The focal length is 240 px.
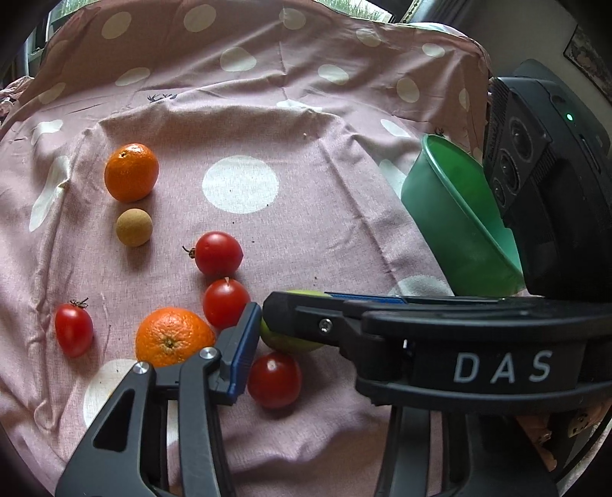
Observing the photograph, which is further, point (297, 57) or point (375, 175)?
point (297, 57)

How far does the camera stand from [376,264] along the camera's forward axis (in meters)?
0.174

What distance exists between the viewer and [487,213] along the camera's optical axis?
0.863 feet

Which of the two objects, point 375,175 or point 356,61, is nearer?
point 375,175

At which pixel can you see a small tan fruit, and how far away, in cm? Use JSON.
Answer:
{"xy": [134, 227], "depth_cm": 12.0}

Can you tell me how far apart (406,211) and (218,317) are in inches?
6.52

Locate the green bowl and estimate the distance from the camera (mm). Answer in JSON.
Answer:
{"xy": [454, 229], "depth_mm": 153}

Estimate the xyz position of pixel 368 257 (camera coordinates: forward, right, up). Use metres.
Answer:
(0.178, 0.047, -0.006)

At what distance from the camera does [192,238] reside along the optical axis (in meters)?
0.151

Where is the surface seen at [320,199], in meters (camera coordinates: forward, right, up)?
(0.204, 0.012, 0.045)

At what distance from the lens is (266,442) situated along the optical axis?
0.253 ft

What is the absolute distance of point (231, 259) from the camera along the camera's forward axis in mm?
133

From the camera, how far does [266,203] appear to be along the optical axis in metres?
0.189

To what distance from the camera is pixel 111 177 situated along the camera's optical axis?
11.8 centimetres

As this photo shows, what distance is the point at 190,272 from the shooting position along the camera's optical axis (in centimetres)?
13.9

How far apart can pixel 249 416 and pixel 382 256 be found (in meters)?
0.143

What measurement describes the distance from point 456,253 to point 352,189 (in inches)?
4.11

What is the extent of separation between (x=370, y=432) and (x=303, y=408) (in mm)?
39

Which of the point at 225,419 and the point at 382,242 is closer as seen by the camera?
the point at 225,419

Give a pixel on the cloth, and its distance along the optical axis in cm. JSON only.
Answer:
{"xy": [306, 229], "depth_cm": 18.6}
